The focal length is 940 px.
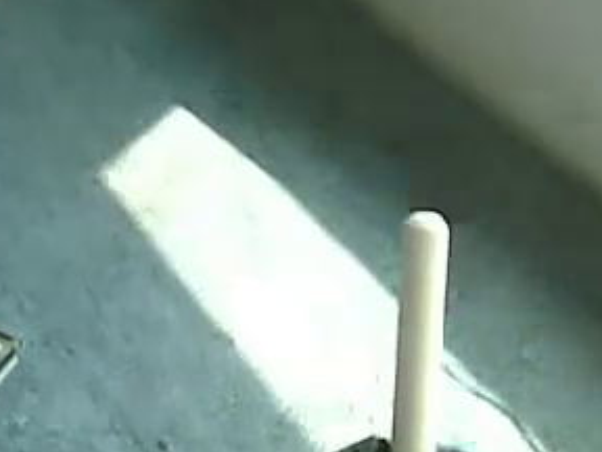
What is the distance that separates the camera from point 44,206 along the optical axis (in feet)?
1.746

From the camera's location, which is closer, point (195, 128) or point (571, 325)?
point (571, 325)

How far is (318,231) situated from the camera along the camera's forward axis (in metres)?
0.525

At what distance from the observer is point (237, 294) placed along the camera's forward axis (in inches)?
19.32

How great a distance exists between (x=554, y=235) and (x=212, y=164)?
20.1 cm

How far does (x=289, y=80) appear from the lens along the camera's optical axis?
0.622 metres

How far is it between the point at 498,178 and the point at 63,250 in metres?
0.246

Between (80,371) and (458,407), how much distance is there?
17.5 centimetres

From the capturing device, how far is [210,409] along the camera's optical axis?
0.439 metres

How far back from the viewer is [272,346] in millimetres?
467

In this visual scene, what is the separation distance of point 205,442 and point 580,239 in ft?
0.793

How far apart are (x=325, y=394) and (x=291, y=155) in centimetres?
17.4

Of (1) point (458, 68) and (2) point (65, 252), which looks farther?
(1) point (458, 68)

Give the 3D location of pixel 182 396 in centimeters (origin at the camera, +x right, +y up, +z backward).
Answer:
(-5.4, -7.8, -44.4)

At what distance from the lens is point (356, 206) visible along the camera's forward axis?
54.1cm

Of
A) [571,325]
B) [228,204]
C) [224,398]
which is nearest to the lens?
[224,398]

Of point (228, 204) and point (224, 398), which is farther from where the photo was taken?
point (228, 204)

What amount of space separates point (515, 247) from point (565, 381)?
9.5 centimetres

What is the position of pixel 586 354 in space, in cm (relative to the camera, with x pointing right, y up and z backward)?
(14.5, -6.6, -46.5)

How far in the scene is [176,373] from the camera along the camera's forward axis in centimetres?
45.4

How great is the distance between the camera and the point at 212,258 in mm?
508

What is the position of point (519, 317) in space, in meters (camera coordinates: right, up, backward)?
(0.114, -0.047, -0.484)

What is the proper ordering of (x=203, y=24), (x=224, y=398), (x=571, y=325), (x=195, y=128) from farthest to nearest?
(x=203, y=24), (x=195, y=128), (x=571, y=325), (x=224, y=398)
